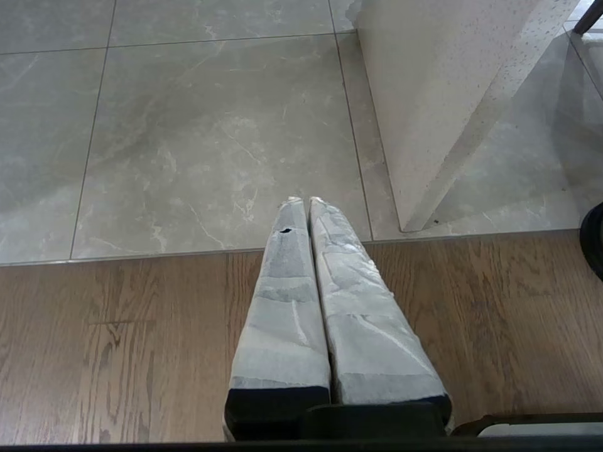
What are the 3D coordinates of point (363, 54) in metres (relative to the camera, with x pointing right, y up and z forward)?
(0.163, 0.456, 1.110)

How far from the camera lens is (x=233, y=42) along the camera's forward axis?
3.727 ft

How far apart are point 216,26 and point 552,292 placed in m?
1.071

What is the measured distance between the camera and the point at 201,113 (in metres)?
1.010

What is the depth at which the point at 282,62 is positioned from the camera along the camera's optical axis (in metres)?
1.102

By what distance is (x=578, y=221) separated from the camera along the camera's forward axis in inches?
35.14

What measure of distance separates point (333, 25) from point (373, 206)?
0.599m

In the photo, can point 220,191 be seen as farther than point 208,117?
No

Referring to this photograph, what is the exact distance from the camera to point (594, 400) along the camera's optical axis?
2.409 feet

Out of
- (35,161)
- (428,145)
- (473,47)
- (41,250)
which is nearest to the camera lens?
(473,47)

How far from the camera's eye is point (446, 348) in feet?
2.515

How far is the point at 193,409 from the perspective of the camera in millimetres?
689

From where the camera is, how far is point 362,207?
899 millimetres

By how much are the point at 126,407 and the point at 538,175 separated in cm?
96.8

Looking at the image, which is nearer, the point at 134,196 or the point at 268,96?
the point at 134,196

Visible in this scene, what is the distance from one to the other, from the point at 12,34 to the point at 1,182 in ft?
1.767

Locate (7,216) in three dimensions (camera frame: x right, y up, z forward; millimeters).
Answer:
(-650, 20, 849)

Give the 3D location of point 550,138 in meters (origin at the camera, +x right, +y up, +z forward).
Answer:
(0.574, 0.203, 0.990)

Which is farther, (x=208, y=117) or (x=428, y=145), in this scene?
(x=208, y=117)

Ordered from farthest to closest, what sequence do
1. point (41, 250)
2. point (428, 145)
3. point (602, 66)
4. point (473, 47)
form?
1. point (602, 66)
2. point (41, 250)
3. point (428, 145)
4. point (473, 47)

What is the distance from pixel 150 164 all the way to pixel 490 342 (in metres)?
0.803

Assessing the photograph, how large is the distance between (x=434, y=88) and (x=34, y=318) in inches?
32.77

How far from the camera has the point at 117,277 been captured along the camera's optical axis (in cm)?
79.5
